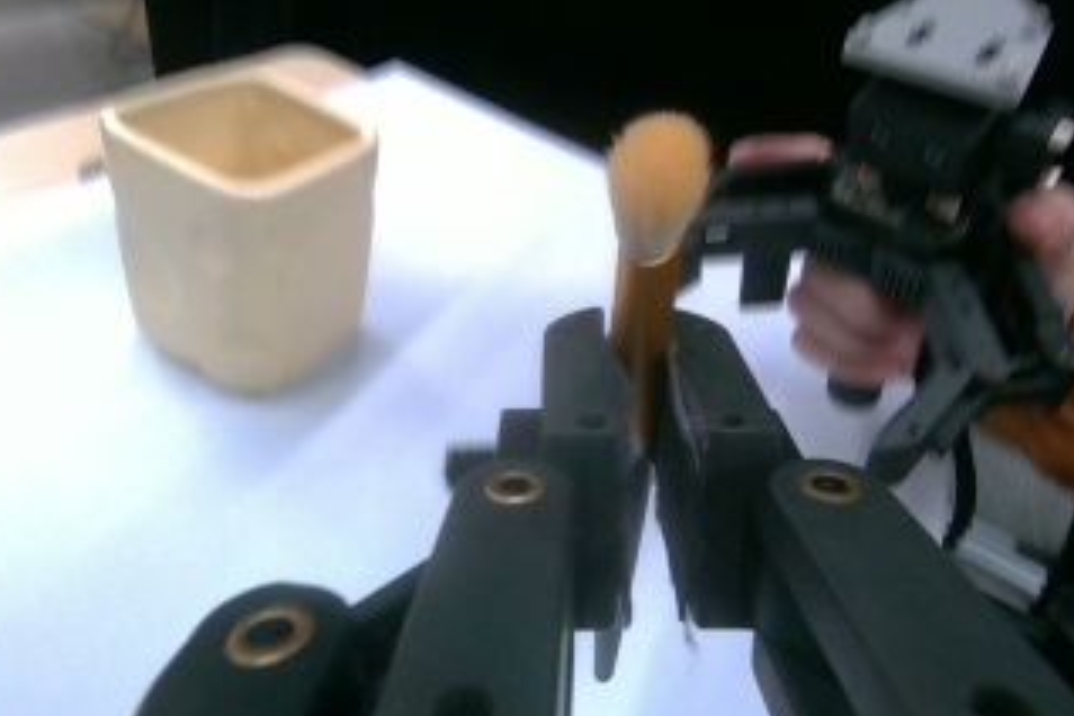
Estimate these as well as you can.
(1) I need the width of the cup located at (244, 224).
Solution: 99 millimetres
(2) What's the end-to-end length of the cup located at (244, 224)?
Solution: 139 millimetres
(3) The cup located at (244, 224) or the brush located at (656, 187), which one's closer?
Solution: the brush
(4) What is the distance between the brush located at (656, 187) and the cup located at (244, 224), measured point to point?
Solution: 228 millimetres
